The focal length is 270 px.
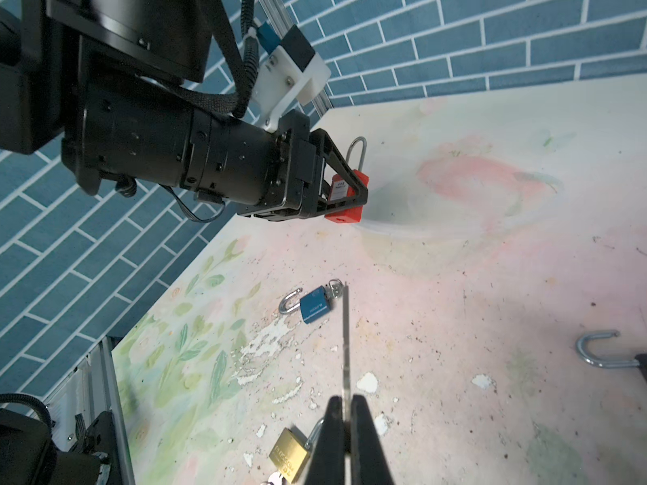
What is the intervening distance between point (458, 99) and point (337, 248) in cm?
33.1

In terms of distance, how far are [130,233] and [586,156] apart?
746mm

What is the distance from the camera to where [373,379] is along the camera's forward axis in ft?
0.84

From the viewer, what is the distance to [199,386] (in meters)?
0.38

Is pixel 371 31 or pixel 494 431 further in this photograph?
pixel 371 31

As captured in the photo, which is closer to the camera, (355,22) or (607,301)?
(607,301)

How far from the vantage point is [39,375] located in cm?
55.1

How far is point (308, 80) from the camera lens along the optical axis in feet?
0.78

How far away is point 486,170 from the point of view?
340 millimetres

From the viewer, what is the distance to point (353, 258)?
1.203 feet

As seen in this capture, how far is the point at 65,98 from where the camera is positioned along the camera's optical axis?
0.16 metres

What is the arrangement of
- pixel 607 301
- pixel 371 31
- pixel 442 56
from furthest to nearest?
1. pixel 371 31
2. pixel 442 56
3. pixel 607 301

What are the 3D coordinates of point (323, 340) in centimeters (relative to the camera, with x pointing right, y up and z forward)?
(0.2, -10.7, 31.4)

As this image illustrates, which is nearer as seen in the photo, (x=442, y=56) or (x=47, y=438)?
(x=47, y=438)

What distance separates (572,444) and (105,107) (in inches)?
13.33

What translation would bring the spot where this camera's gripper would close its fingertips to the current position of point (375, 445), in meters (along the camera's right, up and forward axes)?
(0.007, 0.005, -0.024)

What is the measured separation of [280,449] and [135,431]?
0.851 feet

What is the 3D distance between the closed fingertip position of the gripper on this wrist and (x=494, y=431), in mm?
173

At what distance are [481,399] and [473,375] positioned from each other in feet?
0.06

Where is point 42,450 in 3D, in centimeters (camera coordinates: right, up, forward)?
(-30.2, -21.0, 31.2)

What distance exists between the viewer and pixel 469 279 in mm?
266

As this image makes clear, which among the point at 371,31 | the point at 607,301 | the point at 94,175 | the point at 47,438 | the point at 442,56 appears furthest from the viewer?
the point at 371,31

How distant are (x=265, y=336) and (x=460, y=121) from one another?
426mm

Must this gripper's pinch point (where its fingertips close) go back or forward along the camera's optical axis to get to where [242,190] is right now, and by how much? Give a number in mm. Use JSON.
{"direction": "forward", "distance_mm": 115}

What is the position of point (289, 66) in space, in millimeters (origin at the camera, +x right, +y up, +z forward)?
(-26, 132, 228)

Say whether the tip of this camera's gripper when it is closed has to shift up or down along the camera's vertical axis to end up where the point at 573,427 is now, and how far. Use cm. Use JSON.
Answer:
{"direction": "down", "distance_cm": 6.3}

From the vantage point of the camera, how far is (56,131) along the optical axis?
165 millimetres
